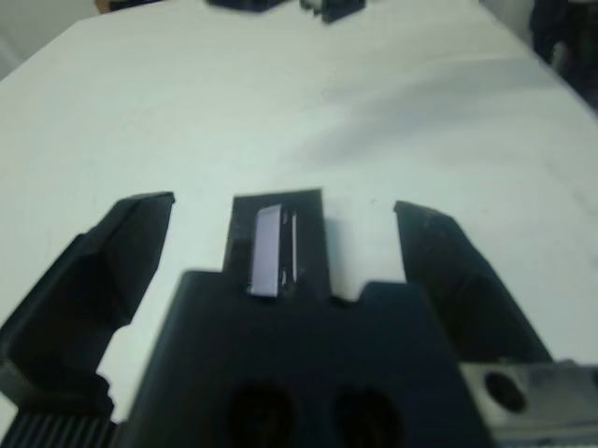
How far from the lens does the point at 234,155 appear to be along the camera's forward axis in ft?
0.783

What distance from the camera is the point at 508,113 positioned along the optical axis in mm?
204

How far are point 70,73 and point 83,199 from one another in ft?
1.273

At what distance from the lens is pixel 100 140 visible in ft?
0.985

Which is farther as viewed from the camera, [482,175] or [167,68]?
[167,68]

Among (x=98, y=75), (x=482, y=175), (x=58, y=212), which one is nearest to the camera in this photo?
(x=482, y=175)

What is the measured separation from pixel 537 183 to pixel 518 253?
56mm

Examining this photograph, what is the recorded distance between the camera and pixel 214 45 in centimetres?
41.1

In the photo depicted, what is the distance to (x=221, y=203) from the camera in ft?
0.677

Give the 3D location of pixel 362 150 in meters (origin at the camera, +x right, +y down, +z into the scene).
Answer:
(0.059, -0.058, 0.211)

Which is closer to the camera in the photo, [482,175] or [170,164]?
[482,175]

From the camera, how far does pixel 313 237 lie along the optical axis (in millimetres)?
148

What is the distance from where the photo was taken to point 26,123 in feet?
1.235

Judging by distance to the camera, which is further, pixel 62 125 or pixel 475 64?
pixel 62 125

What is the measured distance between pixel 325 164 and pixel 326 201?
3.7 centimetres

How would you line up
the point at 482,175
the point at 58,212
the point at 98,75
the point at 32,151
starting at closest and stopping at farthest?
the point at 482,175, the point at 58,212, the point at 32,151, the point at 98,75

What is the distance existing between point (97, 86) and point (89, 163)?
0.211 metres

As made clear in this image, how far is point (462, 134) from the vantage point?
0.200 m

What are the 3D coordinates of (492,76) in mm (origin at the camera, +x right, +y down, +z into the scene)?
(180, -131, 235)

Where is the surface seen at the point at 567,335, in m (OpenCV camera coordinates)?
(0.124, 0.048, 0.117)

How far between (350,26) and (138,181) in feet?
1.076

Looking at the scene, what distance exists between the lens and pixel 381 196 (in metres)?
0.181
